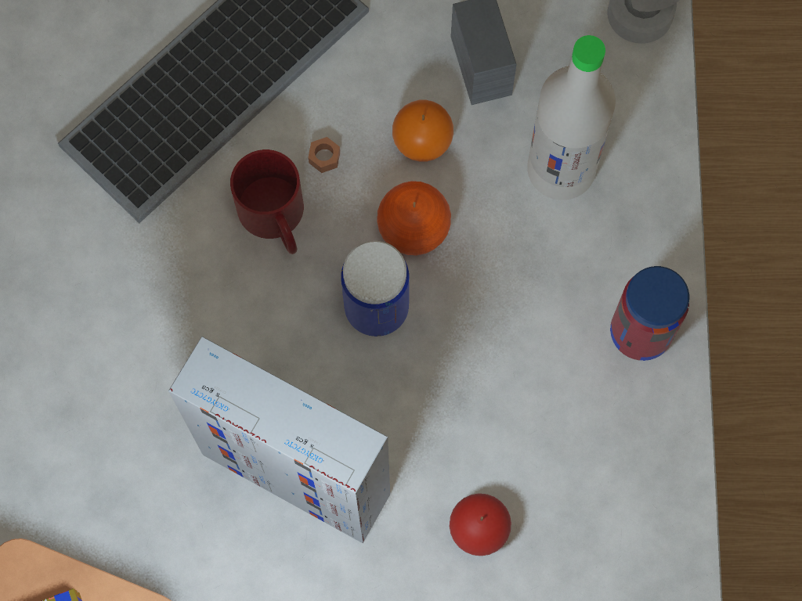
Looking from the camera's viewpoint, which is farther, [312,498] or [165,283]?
[165,283]

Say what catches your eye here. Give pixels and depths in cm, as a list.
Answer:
- keyboard [202,94]: 190.9 cm

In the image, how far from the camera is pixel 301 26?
6.342ft

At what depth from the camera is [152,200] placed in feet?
6.151

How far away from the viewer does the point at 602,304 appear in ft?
6.081

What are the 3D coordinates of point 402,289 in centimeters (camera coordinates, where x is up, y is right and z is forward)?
(1.2, 0.1, 174.3)

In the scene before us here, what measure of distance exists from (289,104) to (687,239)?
46.6 cm

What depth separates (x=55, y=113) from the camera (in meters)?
1.921

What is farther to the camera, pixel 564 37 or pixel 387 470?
pixel 564 37

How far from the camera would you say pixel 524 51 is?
6.372 feet

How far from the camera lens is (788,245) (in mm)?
2786

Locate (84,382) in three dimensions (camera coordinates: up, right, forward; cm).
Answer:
(-8.7, -33.8, 182.9)

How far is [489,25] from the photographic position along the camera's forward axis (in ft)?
6.103

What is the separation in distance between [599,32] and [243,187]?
1.454 ft

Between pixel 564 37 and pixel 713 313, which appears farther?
pixel 713 313

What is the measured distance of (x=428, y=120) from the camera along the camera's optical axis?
185.0 cm

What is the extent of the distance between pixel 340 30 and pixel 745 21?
1.180 meters

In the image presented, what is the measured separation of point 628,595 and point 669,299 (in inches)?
12.19
